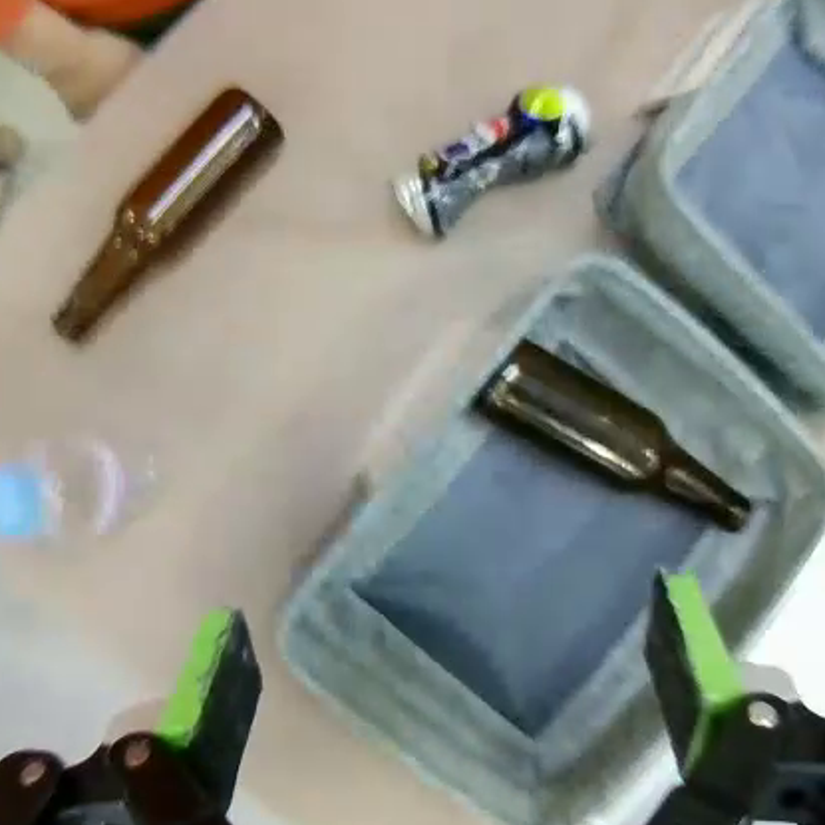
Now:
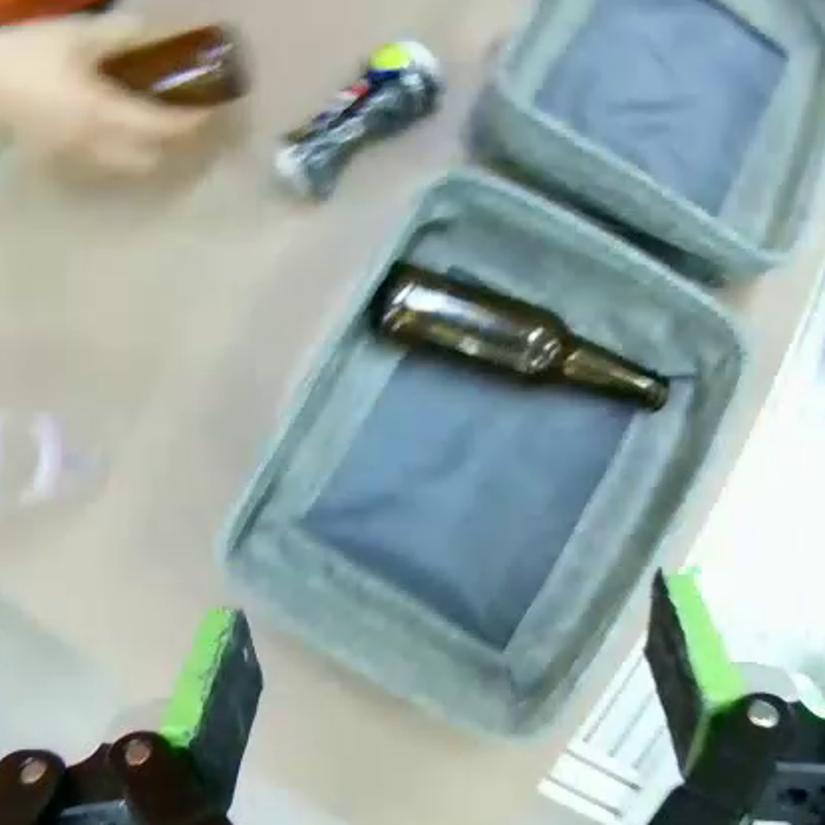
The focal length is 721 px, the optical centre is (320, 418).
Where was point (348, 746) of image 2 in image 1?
[364, 799]
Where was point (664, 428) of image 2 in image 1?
[732, 547]
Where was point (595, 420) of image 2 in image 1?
[670, 529]
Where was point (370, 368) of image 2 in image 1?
[459, 437]
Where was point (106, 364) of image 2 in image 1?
[174, 377]
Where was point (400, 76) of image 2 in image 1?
[553, 130]
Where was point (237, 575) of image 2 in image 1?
[298, 649]
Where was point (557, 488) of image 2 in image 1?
[619, 589]
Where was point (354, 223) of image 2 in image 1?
[467, 276]
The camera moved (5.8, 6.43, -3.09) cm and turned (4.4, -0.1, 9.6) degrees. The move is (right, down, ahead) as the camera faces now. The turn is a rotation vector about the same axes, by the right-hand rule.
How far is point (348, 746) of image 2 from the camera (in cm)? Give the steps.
Same point in image 1: (364, 799)
Lens distortion: too large to triangulate
Depth ≈ 46.3 cm
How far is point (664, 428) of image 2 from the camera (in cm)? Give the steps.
Same point in image 1: (732, 547)
Lens distortion: too large to triangulate
Depth ≈ 44.3 cm
